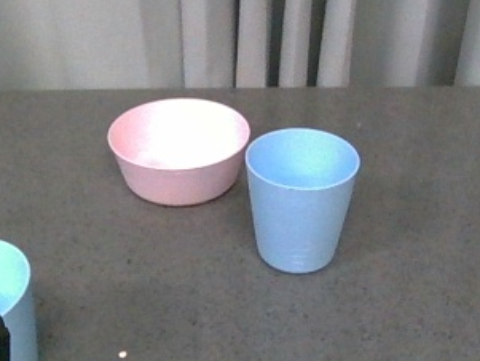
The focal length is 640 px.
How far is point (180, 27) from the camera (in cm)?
67.6
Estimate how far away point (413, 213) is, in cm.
50.6
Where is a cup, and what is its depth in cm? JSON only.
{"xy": [303, 170], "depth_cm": 46.5}
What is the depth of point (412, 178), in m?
0.549
